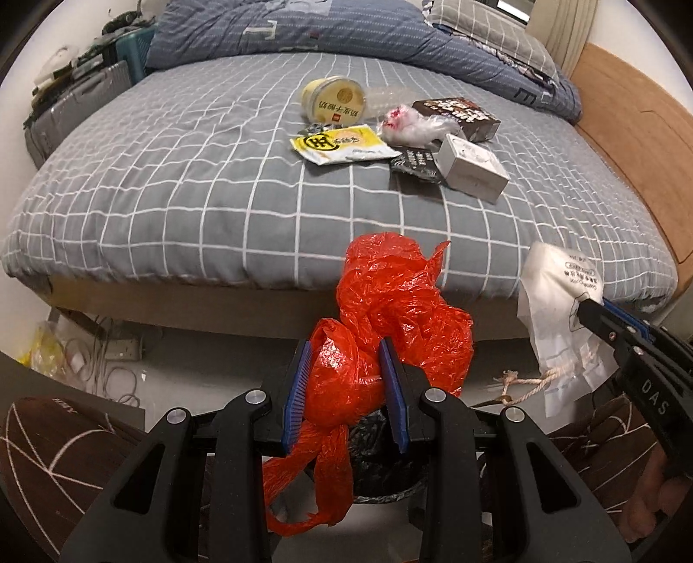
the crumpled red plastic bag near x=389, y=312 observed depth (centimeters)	11.6
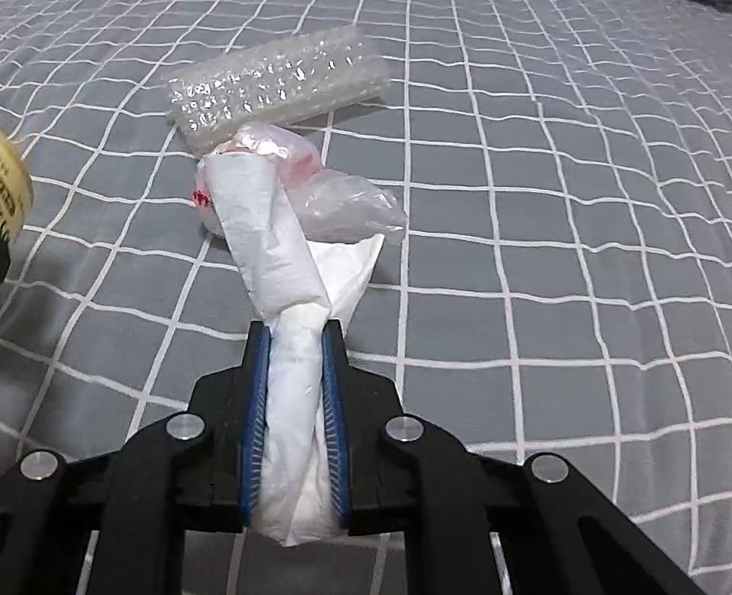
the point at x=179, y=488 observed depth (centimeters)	6.6
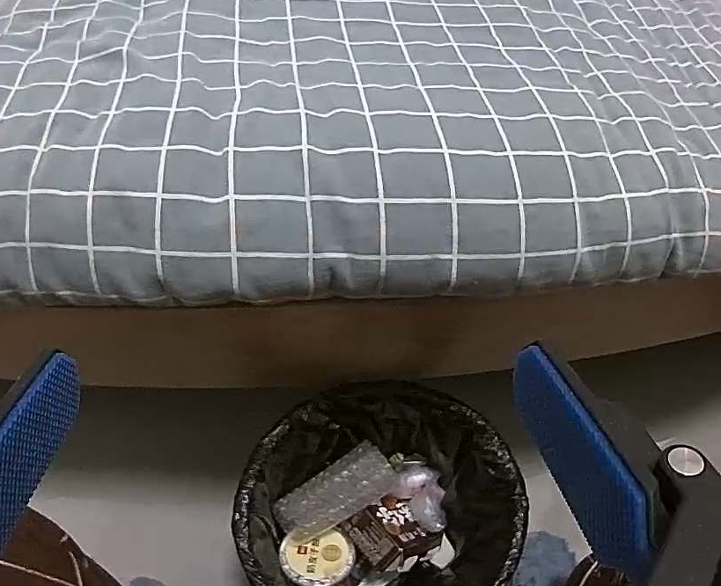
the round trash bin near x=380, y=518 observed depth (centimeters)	59.2
